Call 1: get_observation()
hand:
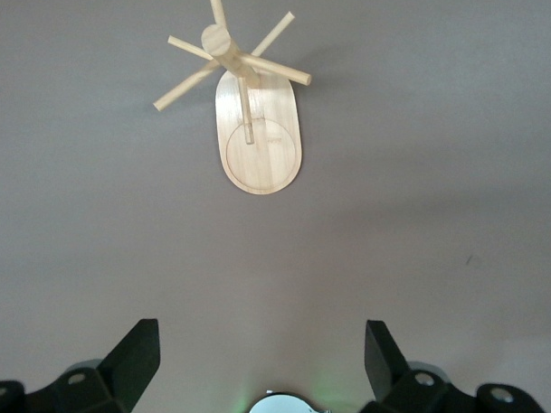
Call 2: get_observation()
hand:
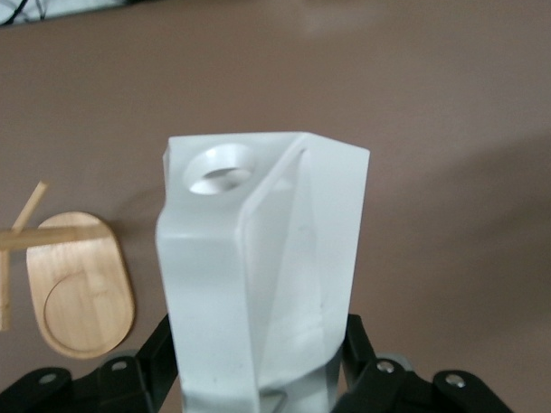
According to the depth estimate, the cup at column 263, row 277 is 10 centimeters from the camera.
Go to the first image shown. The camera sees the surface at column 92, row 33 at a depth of 57 centimeters.
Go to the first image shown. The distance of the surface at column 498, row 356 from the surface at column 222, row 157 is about 65 centimeters.
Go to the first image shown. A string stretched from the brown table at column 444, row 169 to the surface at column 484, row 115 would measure 11 centimeters.
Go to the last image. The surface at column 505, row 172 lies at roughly 59 centimeters from the camera.
